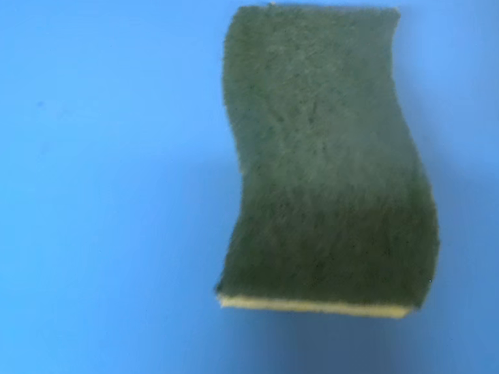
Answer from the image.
> The dark-green wavy-edged sponge less wide than 2 inches?
A) No
B) Yes
A) No
> how long is the dark-green wavy-edged sponge
A) 2.1 inches
B) 4.6 inches
B) 4.6 inches
> How far does the dark-green wavy-edged sponge lie from the point of view of this shot?
A) 7.8 inches
B) 3.9 inches
C) 5.5 inches
C) 5.5 inches
